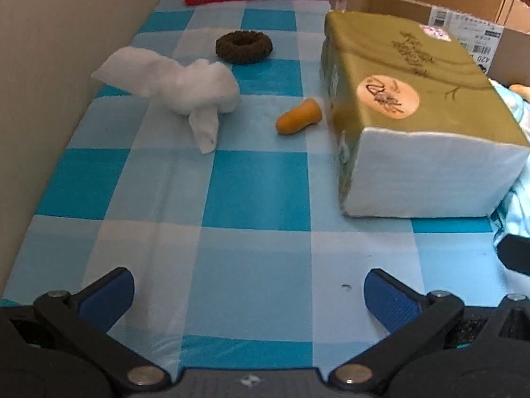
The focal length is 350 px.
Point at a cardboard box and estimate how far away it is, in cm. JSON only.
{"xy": [428, 142], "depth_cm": 13.6}
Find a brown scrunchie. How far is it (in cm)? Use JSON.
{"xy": [242, 45], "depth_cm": 28.9}
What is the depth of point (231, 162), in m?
0.208
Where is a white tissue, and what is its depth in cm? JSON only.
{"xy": [202, 90], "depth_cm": 20.2}
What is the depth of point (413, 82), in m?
0.156
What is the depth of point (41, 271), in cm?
16.2
